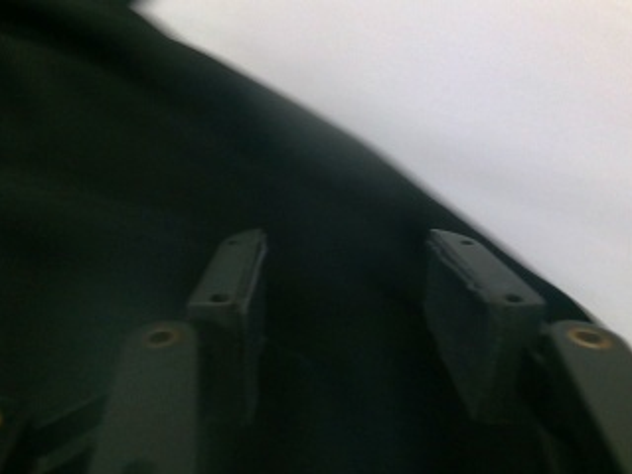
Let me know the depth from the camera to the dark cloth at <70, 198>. 0.161 m
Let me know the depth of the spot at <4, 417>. 0.057 m
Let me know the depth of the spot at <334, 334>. 0.134 m
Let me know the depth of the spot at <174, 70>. 0.177 m
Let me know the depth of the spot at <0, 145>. 0.168 m
